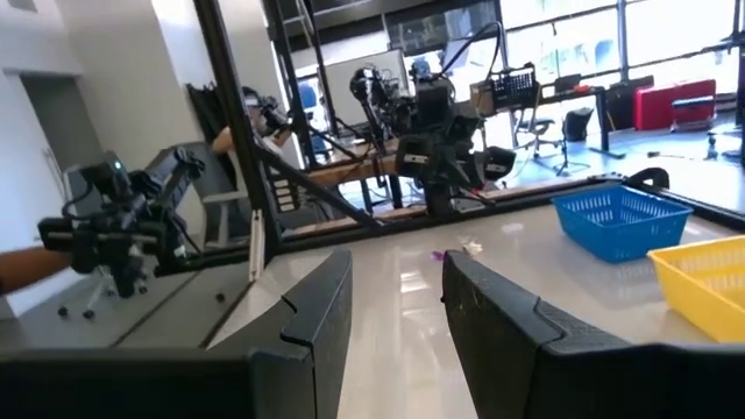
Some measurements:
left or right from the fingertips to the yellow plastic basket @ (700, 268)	right
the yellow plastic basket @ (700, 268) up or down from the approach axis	down
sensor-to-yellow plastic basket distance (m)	0.38
